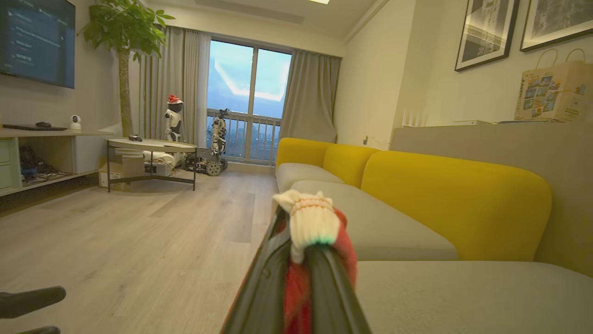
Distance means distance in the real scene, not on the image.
Query: How far are the point at 92,287 and the point at 539,96 from each other? Answer in a sentence.
Result: The point at 539,96 lies at a distance from the point at 92,287 of about 7.3 feet.
Query: How far are the point at 540,58 and the point at 218,107 from each other? Answer in a sentence.
Result: The point at 218,107 lies at a distance from the point at 540,58 of about 12.9 feet.
Query: How far are the point at 249,150 and the point at 274,155 from each other? Answer in a sentence.
Result: The point at 274,155 lies at a distance from the point at 249,150 of about 1.6 feet.
Query: The point at 274,155: more than 20 feet from the lens or not? Reply YES or NO.
Result: NO.
Query: Give me the range from the camera to the point at 539,96. Answer in a sentence.
Result: From the look of it, the point at 539,96 is 3.7 feet from the camera.
Query: The point at 540,58 is less than 2 feet from camera, true? Reply YES or NO.
Result: NO.
Query: What's the camera's distance to the point at 92,287? Answer in a sentence.
Result: The depth of the point at 92,287 is 3.0 feet.
